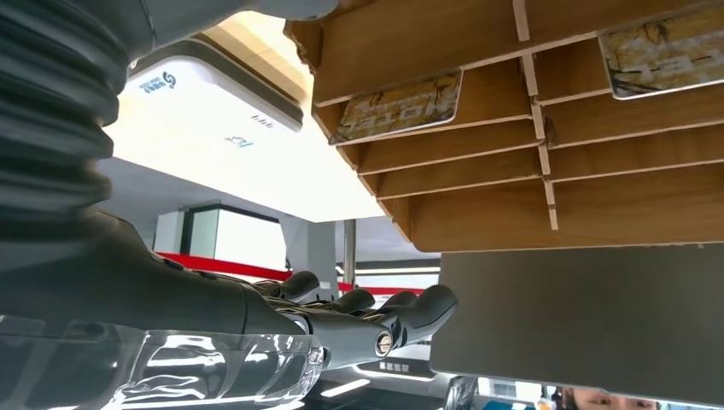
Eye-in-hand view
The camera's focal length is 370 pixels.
Operator: Is pixel (429, 223) in excess of 5in from the lens? Answer yes or no.
Robot: yes
Operator: How far apart, point to point, are pixel (430, 243) and pixel (429, 223)?
Robot: 0.6in
Operator: Could you estimate how far pixel (430, 243) is from the camera?
Robot: 10.7in
